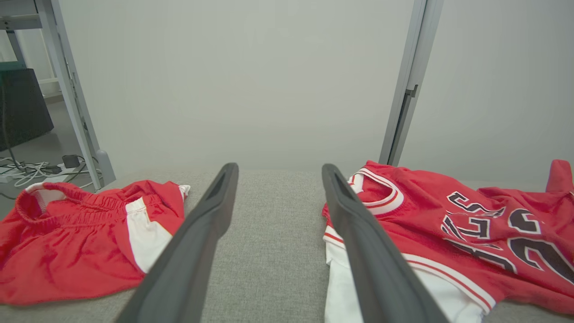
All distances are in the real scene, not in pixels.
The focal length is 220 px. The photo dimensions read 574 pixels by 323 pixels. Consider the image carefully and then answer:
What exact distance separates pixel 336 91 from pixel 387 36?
183 millimetres

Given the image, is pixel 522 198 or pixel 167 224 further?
pixel 522 198

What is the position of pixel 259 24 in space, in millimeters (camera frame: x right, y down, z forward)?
(-72, -345, 565)

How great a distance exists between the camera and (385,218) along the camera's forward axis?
279 millimetres

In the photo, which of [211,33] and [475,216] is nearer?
[475,216]

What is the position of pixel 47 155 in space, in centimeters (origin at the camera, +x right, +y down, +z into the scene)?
(-136.0, -0.4, 117.6)

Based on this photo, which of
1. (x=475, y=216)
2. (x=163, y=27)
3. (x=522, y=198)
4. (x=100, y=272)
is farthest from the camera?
(x=163, y=27)

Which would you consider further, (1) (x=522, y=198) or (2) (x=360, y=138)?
(2) (x=360, y=138)

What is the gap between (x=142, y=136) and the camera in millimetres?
728

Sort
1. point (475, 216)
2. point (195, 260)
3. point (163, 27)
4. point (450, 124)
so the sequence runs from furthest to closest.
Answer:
1. point (450, 124)
2. point (163, 27)
3. point (475, 216)
4. point (195, 260)

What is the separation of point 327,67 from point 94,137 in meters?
0.820

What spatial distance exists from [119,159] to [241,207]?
2.343 ft

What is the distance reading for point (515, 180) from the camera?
686mm

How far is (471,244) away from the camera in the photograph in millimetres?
222

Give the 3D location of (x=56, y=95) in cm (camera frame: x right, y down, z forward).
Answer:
(-256.3, -67.5, 230.2)

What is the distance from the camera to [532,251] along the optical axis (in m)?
0.210

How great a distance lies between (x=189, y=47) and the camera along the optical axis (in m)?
0.600

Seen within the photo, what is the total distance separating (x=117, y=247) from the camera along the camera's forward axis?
22.2 centimetres

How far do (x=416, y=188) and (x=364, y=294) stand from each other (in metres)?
0.279

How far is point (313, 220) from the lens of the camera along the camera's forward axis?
0.289 meters

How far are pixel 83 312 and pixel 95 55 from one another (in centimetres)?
73.6

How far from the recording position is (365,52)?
575 millimetres

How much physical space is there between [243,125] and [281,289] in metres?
0.544
